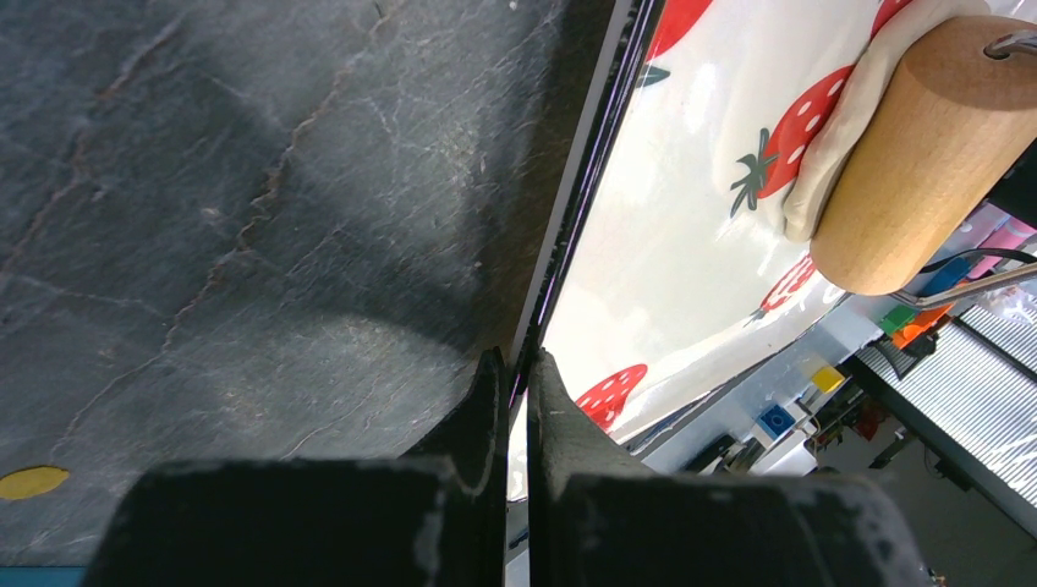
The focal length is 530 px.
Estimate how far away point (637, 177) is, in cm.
13.3
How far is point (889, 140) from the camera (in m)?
0.16
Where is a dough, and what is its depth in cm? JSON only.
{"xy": [841, 129], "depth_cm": 16.5}
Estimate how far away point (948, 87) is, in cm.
14.3
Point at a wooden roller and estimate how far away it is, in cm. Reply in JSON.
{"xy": [920, 153], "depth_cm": 15.5}
